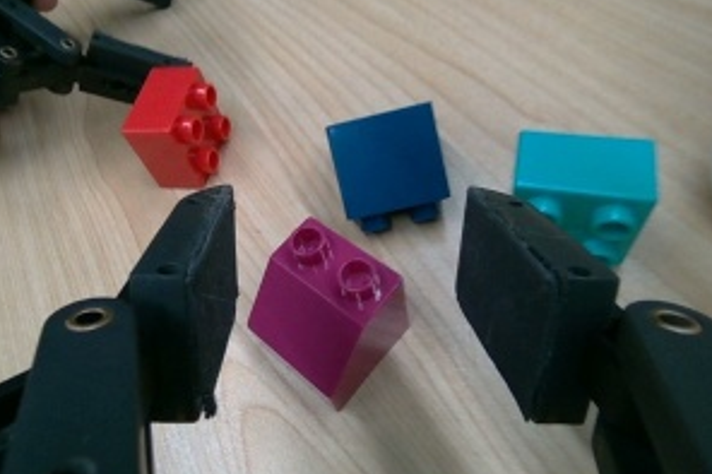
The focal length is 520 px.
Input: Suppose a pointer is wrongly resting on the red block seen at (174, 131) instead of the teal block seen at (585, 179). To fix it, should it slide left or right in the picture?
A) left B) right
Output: B
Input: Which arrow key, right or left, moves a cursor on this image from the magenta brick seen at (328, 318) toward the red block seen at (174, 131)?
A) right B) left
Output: B
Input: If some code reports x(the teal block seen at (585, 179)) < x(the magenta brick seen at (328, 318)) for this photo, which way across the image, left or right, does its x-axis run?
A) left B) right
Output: A
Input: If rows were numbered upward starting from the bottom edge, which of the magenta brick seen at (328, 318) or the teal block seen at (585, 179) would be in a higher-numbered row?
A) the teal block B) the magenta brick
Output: A
